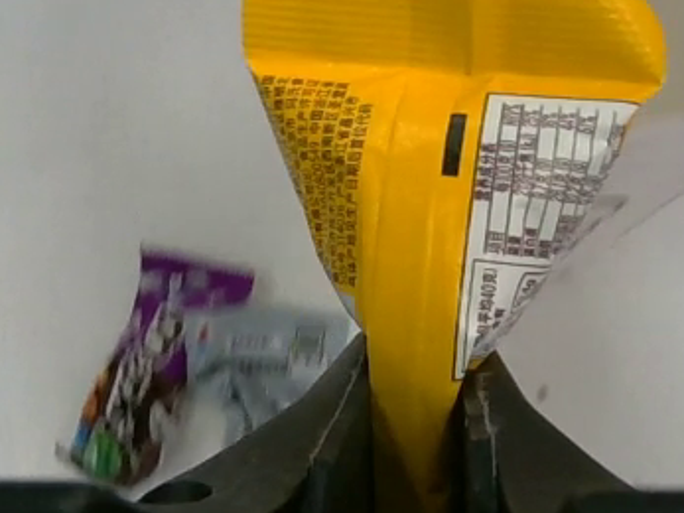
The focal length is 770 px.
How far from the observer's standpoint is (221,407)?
387 millimetres

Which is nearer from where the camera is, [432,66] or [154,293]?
[432,66]

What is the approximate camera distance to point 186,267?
415mm

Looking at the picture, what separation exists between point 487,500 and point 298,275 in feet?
1.138

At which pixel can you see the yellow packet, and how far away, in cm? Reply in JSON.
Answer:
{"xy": [420, 178], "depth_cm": 10.9}

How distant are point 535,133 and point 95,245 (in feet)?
1.159

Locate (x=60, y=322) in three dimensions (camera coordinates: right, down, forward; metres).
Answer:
(-0.140, 0.033, 0.412)

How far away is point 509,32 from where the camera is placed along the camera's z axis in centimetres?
10.8

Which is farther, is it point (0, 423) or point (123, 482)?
point (0, 423)

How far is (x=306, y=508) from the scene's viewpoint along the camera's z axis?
0.082 m

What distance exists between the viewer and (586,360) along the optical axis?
42.8cm

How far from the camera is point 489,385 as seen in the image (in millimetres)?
112

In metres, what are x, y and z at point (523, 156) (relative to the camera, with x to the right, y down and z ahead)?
(0.026, -0.014, 0.108)

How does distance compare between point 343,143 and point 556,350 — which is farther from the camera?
point 556,350

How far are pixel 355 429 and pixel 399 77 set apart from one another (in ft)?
0.166

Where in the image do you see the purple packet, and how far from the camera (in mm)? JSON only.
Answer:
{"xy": [144, 364], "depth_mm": 381}

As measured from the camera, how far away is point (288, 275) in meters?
0.429

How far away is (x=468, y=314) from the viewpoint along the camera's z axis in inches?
4.39

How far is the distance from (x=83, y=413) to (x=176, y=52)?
210 mm
